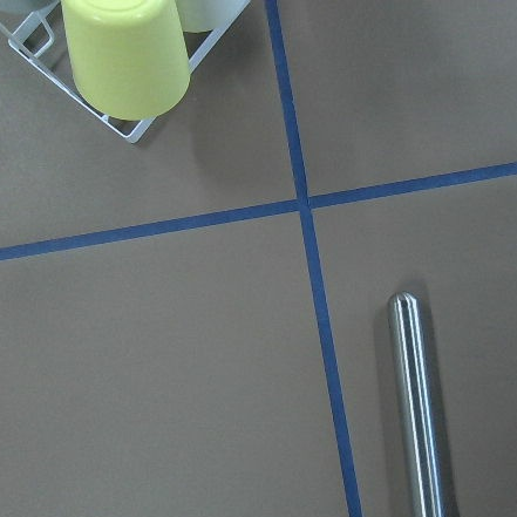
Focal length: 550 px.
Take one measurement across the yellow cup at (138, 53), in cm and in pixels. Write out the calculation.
Physical span ≈ 6.8 cm
Endpoints: (72, 64), (185, 47)
Apparent span = √((185 − 72)² + (64 − 47)²) = 114 px
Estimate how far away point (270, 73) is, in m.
0.440
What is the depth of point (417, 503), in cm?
39.7
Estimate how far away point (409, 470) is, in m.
0.403
